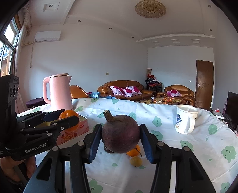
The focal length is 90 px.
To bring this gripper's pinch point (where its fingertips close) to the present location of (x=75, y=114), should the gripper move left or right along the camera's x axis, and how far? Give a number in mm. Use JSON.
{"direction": "left", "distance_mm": 86}

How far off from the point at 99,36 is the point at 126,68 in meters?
1.69

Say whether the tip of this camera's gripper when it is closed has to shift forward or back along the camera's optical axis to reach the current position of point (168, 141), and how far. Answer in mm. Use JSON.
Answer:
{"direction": "forward", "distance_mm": 115}

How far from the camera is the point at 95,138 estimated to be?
8.7 centimetres

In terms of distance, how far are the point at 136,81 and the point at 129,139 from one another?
4164 millimetres

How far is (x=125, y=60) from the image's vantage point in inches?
135.93

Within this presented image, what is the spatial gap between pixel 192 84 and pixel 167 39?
2218mm

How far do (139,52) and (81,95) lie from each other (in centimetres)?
374.1

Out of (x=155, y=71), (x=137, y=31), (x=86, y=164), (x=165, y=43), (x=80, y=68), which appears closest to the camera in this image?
(x=86, y=164)

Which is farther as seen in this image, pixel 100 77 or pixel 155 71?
pixel 155 71

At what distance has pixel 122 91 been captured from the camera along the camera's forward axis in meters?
2.71

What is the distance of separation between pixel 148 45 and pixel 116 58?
6.982 feet

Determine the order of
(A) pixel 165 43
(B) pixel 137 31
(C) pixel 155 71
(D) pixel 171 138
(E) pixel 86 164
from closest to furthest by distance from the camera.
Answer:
(E) pixel 86 164 < (D) pixel 171 138 < (B) pixel 137 31 < (A) pixel 165 43 < (C) pixel 155 71

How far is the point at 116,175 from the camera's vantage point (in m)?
0.14

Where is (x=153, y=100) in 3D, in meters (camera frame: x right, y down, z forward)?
(0.726, -0.041, 1.934)

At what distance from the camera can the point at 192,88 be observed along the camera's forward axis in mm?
3001

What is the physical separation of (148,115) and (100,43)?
3.11m

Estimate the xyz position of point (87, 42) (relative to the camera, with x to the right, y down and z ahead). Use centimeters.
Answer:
(-101.9, -190.7, 230.7)

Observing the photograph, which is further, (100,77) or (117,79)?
(117,79)

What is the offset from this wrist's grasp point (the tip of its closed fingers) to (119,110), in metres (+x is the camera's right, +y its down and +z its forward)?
(-0.004, 0.006, 0.344)

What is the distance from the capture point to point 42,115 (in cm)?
13.4

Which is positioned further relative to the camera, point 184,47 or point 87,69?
point 184,47

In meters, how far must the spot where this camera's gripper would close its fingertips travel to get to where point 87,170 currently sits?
0.14

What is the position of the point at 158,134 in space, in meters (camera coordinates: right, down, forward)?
(0.135, 0.114, 0.286)

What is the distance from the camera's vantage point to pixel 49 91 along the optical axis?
186.4 centimetres

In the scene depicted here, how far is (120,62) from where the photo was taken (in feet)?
10.82

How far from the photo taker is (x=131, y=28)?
2.50 meters
